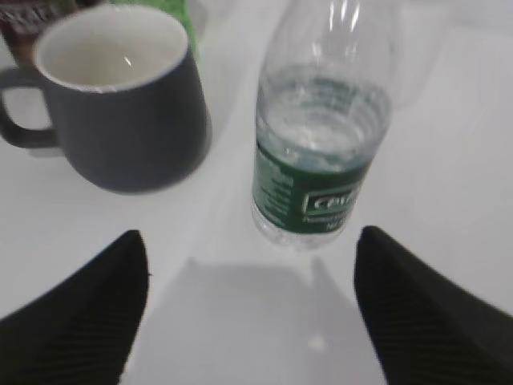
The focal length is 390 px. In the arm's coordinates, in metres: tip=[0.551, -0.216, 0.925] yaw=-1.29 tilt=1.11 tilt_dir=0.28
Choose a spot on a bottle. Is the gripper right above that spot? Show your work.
Bottle: at (313, 134)
Spot straight below the gripper: (250, 352)
Error right in the picture ~ 0.024 m
Error up in the picture ~ 0.054 m
Picture right, in the arm's axes = (cos(yaw), sin(yaw)) = (cos(-1.29), sin(-1.29)) = (0.277, -0.961)
Picture up, in the arm's axes = (-sin(yaw), cos(yaw)) = (0.961, 0.277)
Move = error right * picture right + error up * picture up = 0.024 * (0.277, -0.961) + 0.054 * (0.961, 0.277) = (0.059, -0.008) m
Goal = tip + move = (0.551, -0.216) + (0.059, -0.008) = (0.610, -0.224) m
Length of the move = sqrt(0.059**2 + (-0.008)**2) = 0.060 m
Lined up (within 0.02 m)? 0.060 >= 0.02, so no
